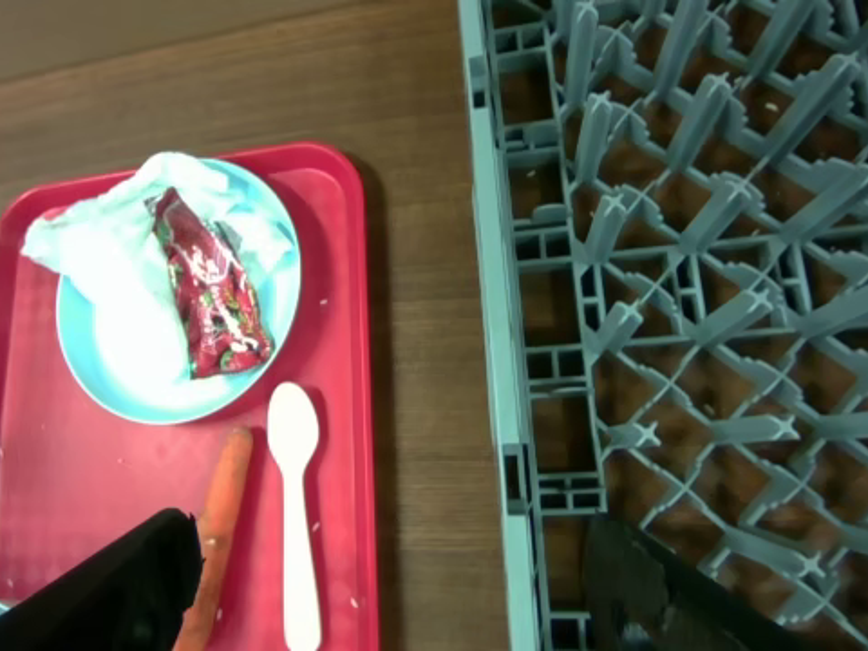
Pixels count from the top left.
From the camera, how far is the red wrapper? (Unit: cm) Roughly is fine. 39cm.
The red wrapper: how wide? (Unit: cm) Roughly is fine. 5cm.
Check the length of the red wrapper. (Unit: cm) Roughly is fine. 11cm.
